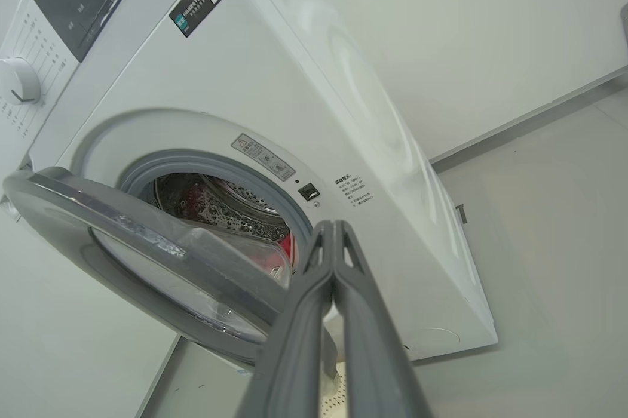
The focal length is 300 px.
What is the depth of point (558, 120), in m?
0.791
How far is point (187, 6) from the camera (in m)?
0.250
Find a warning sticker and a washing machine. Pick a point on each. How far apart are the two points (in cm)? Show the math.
Warning sticker: at (246, 145), depth: about 33.6 cm
Washing machine: at (190, 129), depth: about 33.4 cm
Gap in the image plane: about 6.5 cm
Depth gap = 33.6 - 33.4 = 0.2 cm
Distance = sqrt(gap in the image plane^2 + depth gap^2) = sqrt(6.5^2 + 0.2^2) = 6.5 cm
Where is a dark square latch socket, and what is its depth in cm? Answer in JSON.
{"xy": [310, 193], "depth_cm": 36.1}
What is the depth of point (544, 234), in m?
0.596
